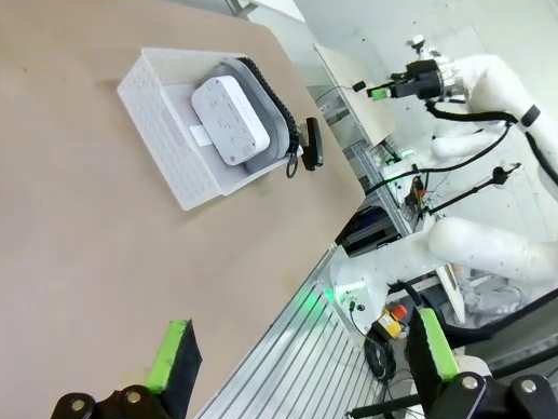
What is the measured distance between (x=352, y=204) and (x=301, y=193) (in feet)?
0.850

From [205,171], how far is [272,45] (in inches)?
28.78

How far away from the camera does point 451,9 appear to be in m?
2.987

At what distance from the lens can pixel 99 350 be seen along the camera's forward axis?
12.83 inches

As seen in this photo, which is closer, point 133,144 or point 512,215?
point 133,144

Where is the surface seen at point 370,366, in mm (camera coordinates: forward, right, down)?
(1031, 261, 446)

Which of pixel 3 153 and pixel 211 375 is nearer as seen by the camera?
pixel 3 153

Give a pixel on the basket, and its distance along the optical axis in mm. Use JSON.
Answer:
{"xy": [160, 129], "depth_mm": 469}

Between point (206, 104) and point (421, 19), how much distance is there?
3300 mm

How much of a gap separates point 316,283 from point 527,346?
3.222 meters

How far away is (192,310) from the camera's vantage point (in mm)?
445

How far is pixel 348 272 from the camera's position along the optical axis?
1026mm

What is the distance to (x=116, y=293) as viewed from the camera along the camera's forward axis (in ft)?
1.210

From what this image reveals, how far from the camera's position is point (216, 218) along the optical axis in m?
0.550

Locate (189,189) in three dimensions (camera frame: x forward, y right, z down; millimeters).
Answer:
(483, -113, -25)

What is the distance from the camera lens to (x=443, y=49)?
10.264 feet

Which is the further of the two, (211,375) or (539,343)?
(539,343)

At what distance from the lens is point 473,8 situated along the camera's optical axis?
2905 mm
